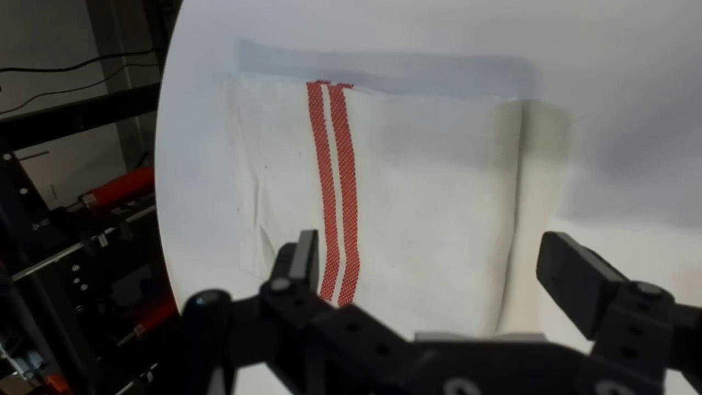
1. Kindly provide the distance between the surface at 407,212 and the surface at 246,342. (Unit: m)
0.120 metres
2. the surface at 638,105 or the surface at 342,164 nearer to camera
The surface at 638,105
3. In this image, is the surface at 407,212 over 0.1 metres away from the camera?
Yes
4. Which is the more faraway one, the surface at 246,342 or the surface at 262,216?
The surface at 262,216
